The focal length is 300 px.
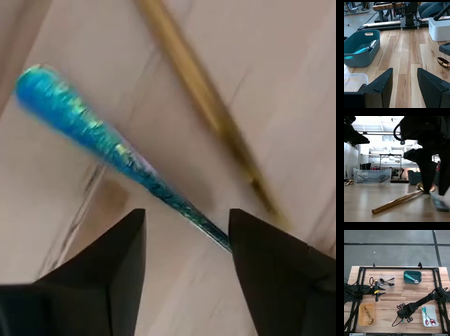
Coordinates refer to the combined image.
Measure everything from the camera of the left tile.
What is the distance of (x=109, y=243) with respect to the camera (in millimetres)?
76

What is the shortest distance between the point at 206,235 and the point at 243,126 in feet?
0.141

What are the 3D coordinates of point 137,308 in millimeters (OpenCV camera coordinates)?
(-9, 41, 88)

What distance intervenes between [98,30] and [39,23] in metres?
0.021

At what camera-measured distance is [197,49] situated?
4.19 inches

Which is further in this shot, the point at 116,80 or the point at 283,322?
the point at 116,80

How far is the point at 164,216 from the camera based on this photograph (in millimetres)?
115

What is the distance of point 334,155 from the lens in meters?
0.112

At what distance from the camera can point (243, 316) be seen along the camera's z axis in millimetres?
121

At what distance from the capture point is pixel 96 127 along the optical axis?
107 mm

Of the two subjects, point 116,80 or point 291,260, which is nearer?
point 291,260

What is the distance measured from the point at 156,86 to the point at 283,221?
6.9cm

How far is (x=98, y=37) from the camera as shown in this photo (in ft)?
0.346

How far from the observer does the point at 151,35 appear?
4.15 inches

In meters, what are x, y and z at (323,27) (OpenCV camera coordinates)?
(0.054, -0.049, 0.106)

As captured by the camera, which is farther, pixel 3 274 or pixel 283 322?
pixel 3 274

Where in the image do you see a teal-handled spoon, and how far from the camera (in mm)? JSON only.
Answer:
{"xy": [84, 131], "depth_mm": 107}

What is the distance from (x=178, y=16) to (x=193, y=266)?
9.2 cm
